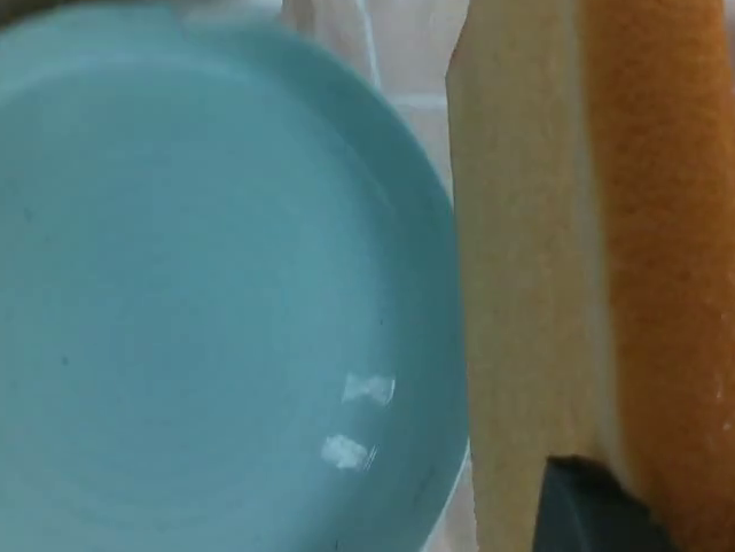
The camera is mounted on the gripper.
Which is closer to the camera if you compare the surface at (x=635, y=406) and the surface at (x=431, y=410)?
The closer one is the surface at (x=635, y=406).
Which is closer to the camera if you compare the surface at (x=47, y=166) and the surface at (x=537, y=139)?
The closer one is the surface at (x=537, y=139).
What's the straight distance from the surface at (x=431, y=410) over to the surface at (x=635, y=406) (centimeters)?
I get 20.5 cm.
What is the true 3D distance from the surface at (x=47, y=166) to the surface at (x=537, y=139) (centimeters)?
The distance is about 16.5 cm.
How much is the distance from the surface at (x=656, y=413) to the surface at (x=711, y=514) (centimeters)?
Best guess: 1.0 cm.
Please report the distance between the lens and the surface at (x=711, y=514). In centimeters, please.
10.1 cm.
